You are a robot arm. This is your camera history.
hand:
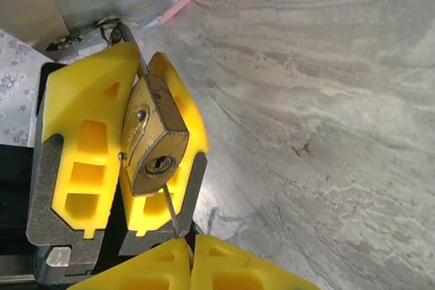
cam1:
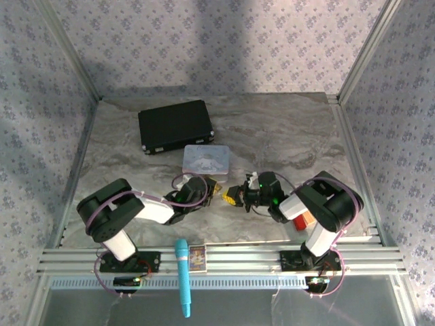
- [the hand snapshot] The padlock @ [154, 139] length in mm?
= 37
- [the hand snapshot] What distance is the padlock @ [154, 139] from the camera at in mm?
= 91
